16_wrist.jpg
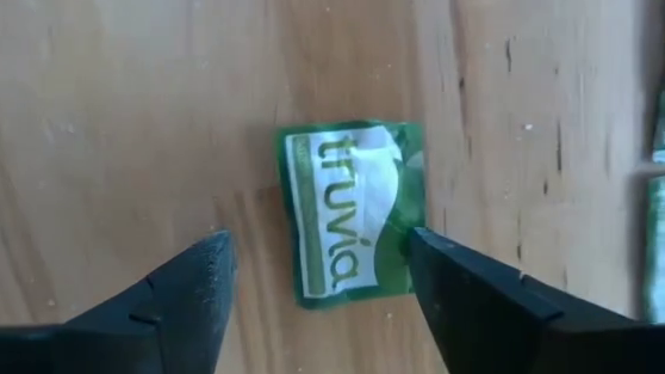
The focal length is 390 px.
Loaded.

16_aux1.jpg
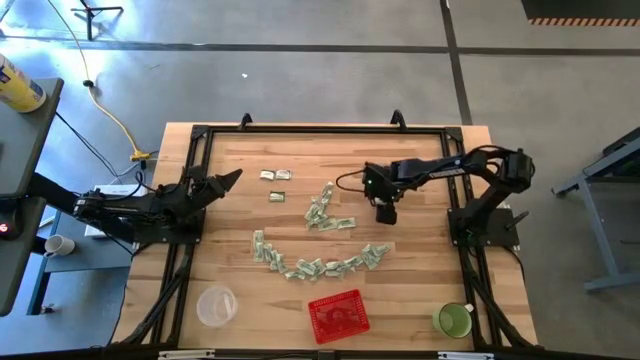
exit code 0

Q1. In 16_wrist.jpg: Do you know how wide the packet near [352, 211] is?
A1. About 0.035 m

